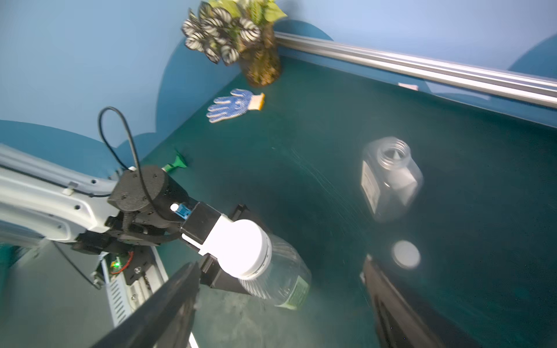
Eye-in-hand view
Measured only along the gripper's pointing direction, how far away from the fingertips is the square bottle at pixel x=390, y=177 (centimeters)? ~17.2 cm
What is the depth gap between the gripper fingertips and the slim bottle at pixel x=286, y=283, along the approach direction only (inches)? ~2.2 in
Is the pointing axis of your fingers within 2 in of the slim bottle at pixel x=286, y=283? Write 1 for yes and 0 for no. 0
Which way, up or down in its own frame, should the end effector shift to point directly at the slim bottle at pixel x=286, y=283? Down
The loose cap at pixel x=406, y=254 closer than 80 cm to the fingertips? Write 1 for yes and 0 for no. 1
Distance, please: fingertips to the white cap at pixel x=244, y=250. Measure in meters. ~0.062 m
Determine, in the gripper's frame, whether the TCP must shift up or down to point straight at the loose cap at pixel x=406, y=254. Down
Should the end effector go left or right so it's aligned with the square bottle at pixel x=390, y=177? Right
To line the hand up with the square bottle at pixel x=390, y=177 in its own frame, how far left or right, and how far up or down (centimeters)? Right by 14.7 cm / down by 5.0 cm
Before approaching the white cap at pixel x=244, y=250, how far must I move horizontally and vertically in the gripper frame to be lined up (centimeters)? Left by 3.2 cm / down by 3.2 cm
